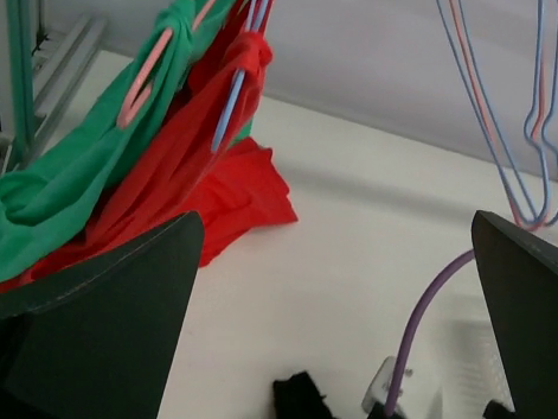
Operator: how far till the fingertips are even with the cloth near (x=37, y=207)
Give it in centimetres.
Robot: 12.7
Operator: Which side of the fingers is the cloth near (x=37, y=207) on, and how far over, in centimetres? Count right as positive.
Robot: -24.3
